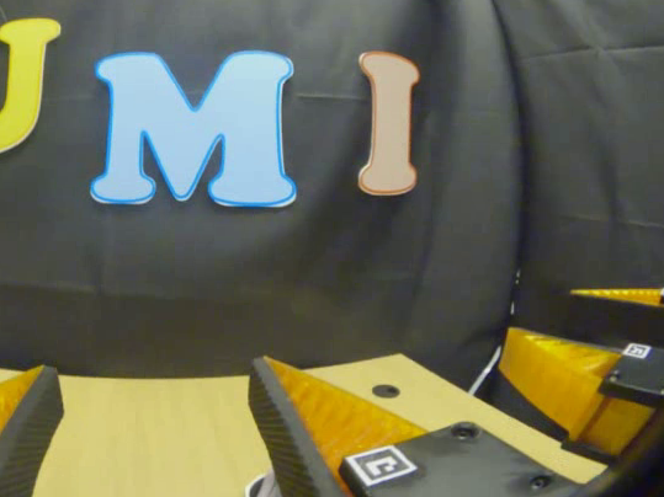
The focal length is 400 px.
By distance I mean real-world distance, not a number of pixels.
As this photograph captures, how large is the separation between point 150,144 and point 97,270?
26.1 centimetres

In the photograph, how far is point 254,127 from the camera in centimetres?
61.5

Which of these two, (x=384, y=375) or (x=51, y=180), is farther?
(x=384, y=375)

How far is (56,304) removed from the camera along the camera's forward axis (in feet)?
1.814

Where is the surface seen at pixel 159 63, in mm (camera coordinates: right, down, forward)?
(-251, -337, 518)

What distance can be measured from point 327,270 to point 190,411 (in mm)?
383

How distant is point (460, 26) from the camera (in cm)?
68.0

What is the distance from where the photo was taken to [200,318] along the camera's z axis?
2.245ft

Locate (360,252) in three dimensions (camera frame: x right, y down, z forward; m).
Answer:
(0.056, 0.010, 0.769)

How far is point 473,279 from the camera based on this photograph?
0.832 m

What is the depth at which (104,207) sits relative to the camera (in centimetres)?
55.5

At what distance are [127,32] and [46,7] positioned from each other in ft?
0.528

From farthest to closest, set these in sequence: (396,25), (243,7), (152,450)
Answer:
(396,25), (243,7), (152,450)

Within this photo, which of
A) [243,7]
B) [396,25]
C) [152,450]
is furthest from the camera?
[396,25]

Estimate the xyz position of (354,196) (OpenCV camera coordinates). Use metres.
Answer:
(0.044, -0.106, 0.733)

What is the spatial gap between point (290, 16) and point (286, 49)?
7.6 centimetres

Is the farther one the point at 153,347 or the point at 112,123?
the point at 153,347

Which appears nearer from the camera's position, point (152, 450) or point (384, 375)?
point (152, 450)

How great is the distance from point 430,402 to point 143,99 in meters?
0.785

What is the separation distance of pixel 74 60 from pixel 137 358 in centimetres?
62.5

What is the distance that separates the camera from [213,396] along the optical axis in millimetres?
665

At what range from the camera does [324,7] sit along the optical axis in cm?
62.5

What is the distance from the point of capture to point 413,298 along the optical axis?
851mm
